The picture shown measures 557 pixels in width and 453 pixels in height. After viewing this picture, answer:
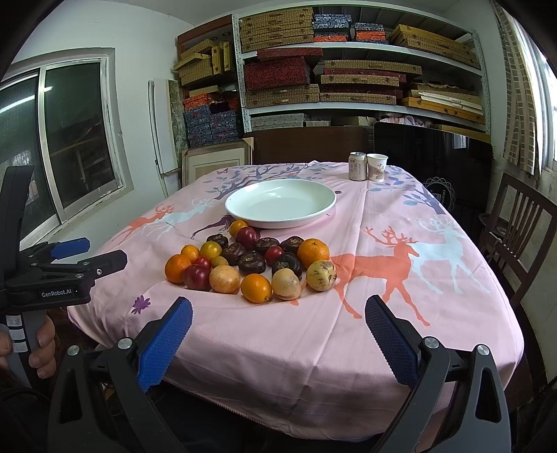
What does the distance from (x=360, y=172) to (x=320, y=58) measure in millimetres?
1051

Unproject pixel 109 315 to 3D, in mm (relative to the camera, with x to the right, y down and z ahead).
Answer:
(-268, 122, 241)

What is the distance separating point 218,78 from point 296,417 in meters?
2.062

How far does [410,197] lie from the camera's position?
1.579ft

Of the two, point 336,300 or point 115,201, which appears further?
point 115,201

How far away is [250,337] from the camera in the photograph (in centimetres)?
20.3

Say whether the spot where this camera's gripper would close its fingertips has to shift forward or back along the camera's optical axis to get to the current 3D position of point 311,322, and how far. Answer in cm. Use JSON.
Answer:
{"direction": "forward", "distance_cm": 9.0}

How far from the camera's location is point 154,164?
141.8 cm

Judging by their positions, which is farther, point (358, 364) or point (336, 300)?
point (336, 300)

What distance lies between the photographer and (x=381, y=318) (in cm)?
9.1

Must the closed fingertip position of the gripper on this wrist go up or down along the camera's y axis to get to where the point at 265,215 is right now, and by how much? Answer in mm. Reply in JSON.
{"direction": "up", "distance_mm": 84}

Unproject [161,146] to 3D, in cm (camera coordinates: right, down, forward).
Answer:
(-95.7, -73.9, 143.2)

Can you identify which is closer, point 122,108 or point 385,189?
point 385,189

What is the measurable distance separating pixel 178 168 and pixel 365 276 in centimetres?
182.5

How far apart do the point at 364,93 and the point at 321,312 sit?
146.8 centimetres

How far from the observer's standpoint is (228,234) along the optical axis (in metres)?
0.431

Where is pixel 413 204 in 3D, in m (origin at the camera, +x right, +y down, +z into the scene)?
(0.329, -0.081, 0.452)

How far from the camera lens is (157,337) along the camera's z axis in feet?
0.239

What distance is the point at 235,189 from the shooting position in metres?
0.685

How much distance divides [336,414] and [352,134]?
147.0 cm

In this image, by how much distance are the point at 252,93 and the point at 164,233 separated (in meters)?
1.332

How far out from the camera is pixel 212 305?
0.811 ft

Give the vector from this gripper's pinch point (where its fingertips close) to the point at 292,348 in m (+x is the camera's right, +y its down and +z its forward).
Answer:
(0.011, 0.071, 0.060)

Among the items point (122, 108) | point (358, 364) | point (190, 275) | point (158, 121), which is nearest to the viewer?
point (358, 364)

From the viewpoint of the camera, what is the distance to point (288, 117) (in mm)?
1381

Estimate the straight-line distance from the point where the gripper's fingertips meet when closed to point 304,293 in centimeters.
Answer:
14.5

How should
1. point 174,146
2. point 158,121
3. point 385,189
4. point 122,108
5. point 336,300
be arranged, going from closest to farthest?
point 336,300 → point 385,189 → point 122,108 → point 158,121 → point 174,146
